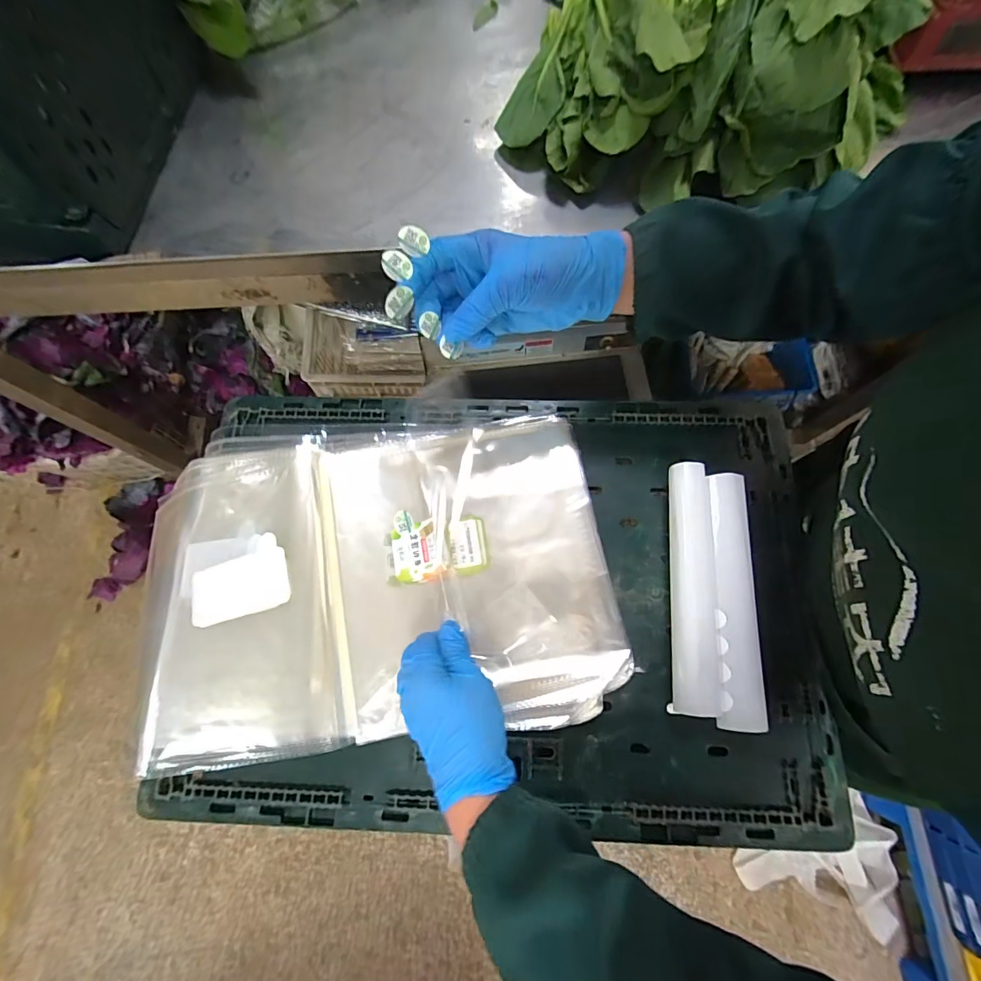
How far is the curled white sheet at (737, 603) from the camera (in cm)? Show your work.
Endpoints: (734, 473), (742, 732)
Actual span ≈ 22.7 cm
Apparent span = √((742 - 734)² + (732 - 473)²) = 259 px
Focal length ≈ 440 px
Depth = focal length · actual span / apparent span = 440 · 22.7 / 259 = 38.6 cm
